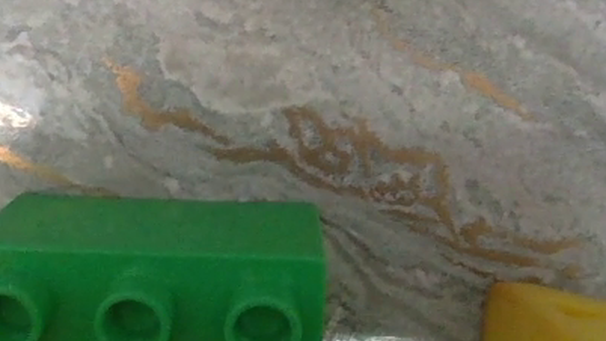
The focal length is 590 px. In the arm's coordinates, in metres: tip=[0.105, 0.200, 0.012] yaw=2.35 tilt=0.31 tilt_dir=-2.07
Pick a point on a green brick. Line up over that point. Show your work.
Green brick: pixel (143, 325)
Spot straight below the gripper: (246, 314)
Offset right in the picture ~ -0.012 m
Offset up in the picture ~ 0.009 m
Picture right, in the arm's axes = (cos(yaw), sin(yaw)) = (cos(2.35), sin(2.35)) = (-0.703, 0.711)
Picture up, in the arm's axes = (-sin(yaw), cos(yaw)) = (-0.711, -0.703)
Move = offset right * picture right + offset up * picture up = -0.012 * (-0.703, 0.711) + 0.009 * (-0.711, -0.703) = (0.002, -0.015) m
Goal = tip + move = (0.105, 0.200) + (0.002, -0.015) = (0.107, 0.185) m
Length of the move = sqrt(0.002**2 + (-0.015)**2) = 0.015 m
Lined up before moving (within 0.02 m)? 0.015 < 0.02, so yes
